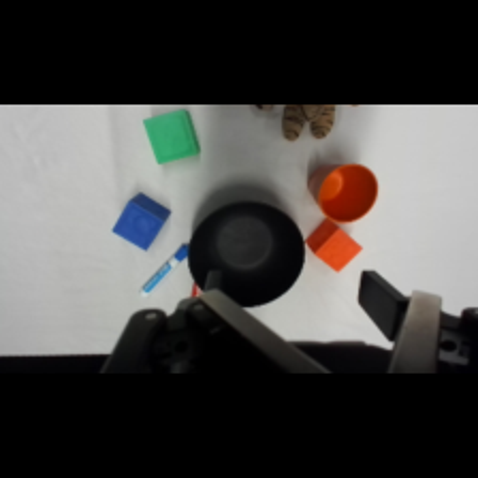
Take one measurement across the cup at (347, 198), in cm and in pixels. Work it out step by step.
True span ≈ 8.2 cm
Opposite edges: (347, 165), (347, 220)
Span in the image = 220 - 165 = 55 px
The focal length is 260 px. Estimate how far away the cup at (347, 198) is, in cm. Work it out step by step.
Depth = focal length · true span / span in the image = 260 · 8.2 / 55 = 38.8 cm
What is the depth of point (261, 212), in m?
0.41
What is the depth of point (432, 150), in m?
0.41
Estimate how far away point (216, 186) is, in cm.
40.7
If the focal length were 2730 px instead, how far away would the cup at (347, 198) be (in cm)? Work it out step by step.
Depth = focal length · true span / span in the image = 2730 · 8.2 / 55 = 407.0 cm
